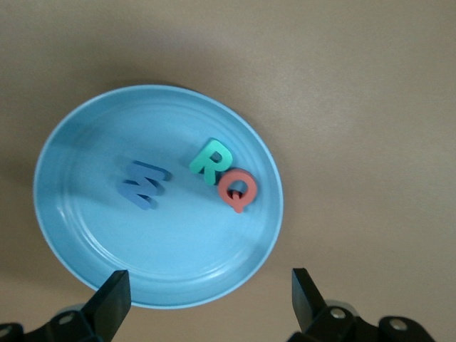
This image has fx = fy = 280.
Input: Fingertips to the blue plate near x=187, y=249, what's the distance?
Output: roughly 10 centimeters
